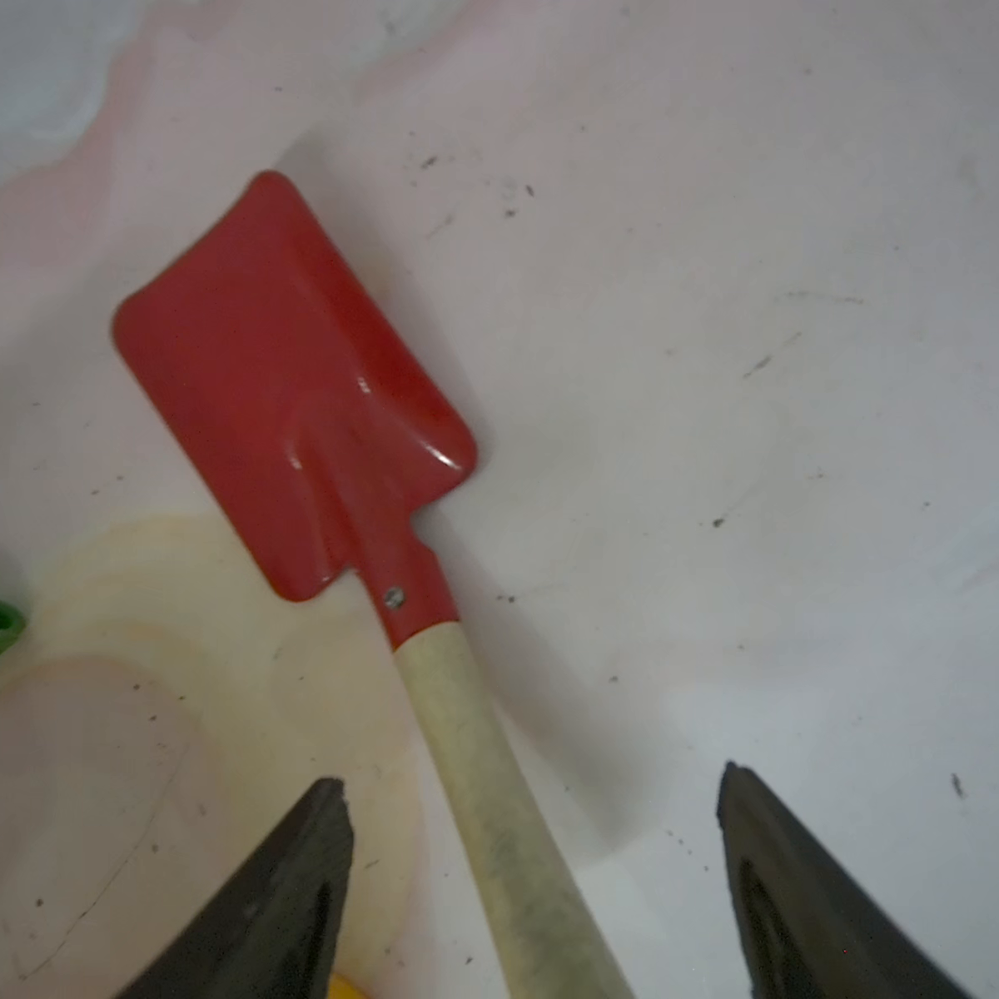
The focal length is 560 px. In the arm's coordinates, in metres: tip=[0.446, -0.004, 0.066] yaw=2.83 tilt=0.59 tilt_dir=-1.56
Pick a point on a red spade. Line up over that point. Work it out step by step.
Red spade: at (316, 428)
Where the gripper would land: (571, 719)
Offset right in the image ≈ -0.065 m
Offset up in the image ≈ 0.069 m
Image right, in the arm's axes = (cos(yaw), sin(yaw)) = (cos(2.83), sin(2.83)) = (-0.952, 0.307)
Image up, in the arm's axes = (-sin(yaw), cos(yaw)) = (-0.307, -0.952)
Move = offset right * image right + offset up * image up = -0.065 * (-0.952, 0.307) + 0.069 * (-0.307, -0.952) = (0.041, -0.086) m
Goal = tip + move = (0.446, -0.004) + (0.041, -0.086) = (0.487, -0.090) m
Length of the move = sqrt(0.041^2 + (-0.086)^2) = 0.095 m
Already lined up (within 0.02 m)? 0.095 >= 0.02, so no
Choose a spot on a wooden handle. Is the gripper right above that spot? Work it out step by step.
Wooden handle: at (555, 955)
Where the gripper would land: (571, 719)
Offset right in the image ≈ 0.003 m
Offset up in the image ≈ -0.025 m
Image right, in the arm's axes = (cos(yaw), sin(yaw)) = (cos(2.83), sin(2.83)) = (-0.952, 0.307)
Image up, in the arm's axes = (-sin(yaw), cos(yaw)) = (-0.307, -0.952)
Move = offset right * image right + offset up * image up = 0.003 * (-0.952, 0.307) + (-0.025) * (-0.307, -0.952) = (0.005, 0.025) m
Goal = tip + move = (0.446, -0.004) + (0.005, 0.025) = (0.451, 0.021) m
Length of the move = sqrt(0.005^2 + 0.025^2) = 0.025 m
Lined up (within 0.02 m)? 0.025 >= 0.02, so no
